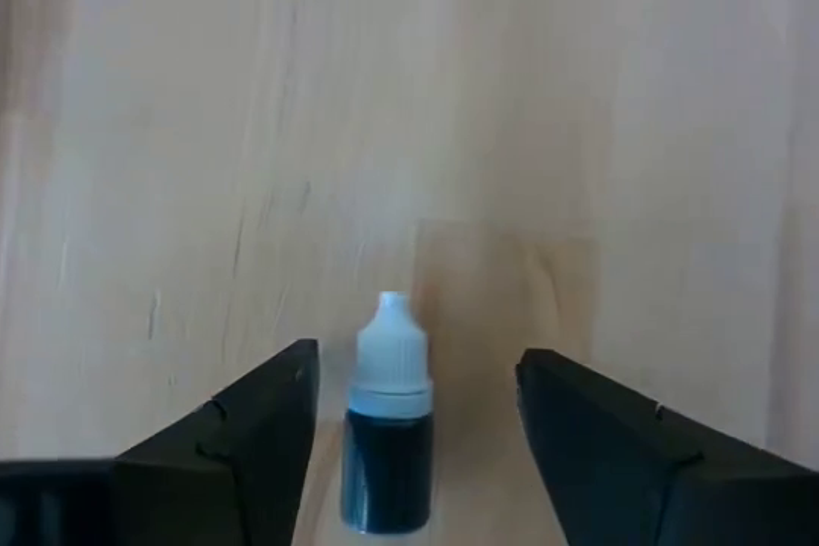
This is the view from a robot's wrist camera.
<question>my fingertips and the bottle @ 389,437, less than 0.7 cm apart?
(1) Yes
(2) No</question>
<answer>2</answer>
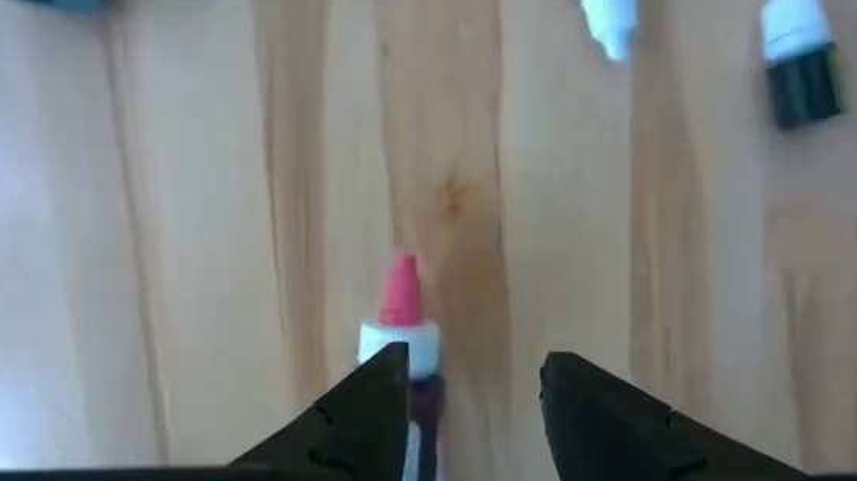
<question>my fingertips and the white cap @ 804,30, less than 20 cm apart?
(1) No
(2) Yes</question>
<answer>2</answer>
